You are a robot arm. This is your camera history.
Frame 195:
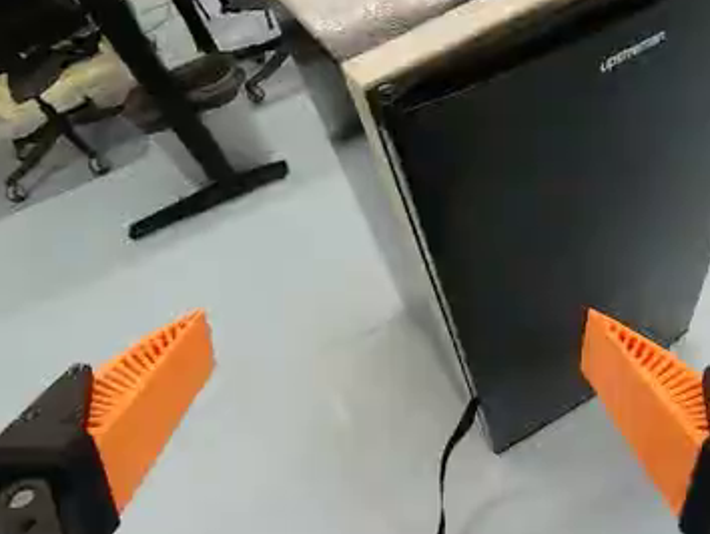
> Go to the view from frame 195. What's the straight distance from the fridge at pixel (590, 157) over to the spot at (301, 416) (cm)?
Around 80.6 centimeters.
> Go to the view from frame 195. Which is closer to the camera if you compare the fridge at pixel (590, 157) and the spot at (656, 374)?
The spot at (656, 374), I think.
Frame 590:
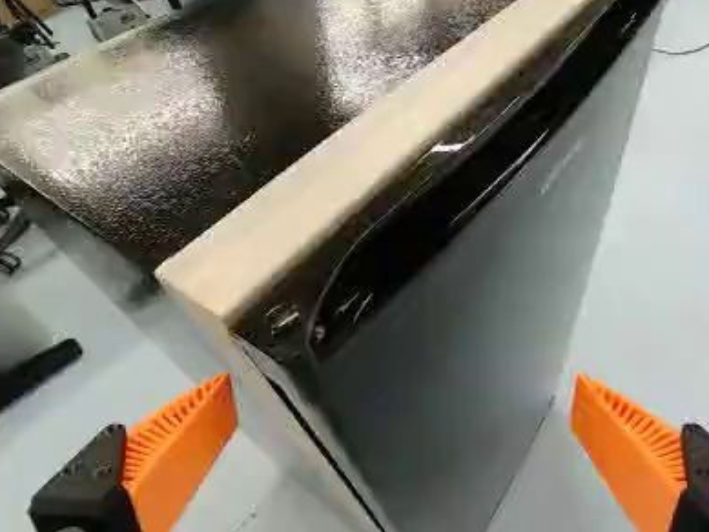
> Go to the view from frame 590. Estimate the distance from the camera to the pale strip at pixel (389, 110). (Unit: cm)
Approximately 25.2 centimeters.
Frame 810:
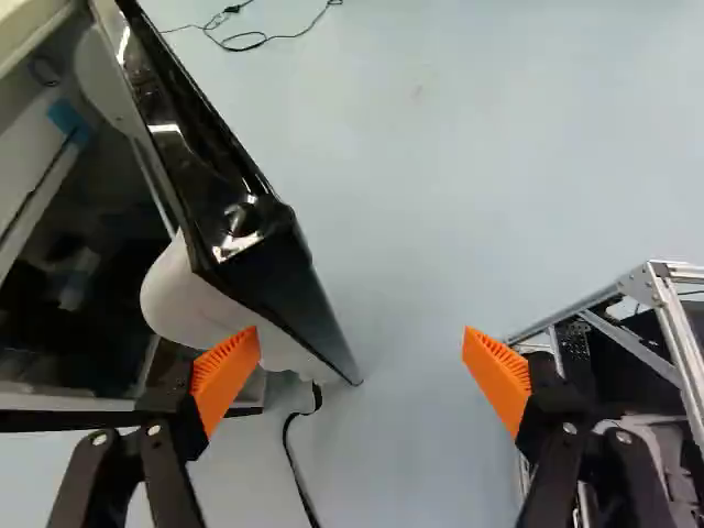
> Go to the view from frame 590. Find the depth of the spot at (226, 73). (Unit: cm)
Depth: 33.8 centimeters.
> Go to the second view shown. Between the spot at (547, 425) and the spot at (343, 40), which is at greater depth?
The spot at (547, 425) is further away.
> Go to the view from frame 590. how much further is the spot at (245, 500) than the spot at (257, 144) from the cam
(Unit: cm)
My estimate is 60.3 centimeters.
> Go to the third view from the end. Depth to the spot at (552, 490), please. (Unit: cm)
The depth is 83.2 centimeters.
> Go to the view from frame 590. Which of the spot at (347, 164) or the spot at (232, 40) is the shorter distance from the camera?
The nearer one is the spot at (347, 164).
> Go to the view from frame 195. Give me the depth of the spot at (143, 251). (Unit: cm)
Estimated at 156.5 centimeters.
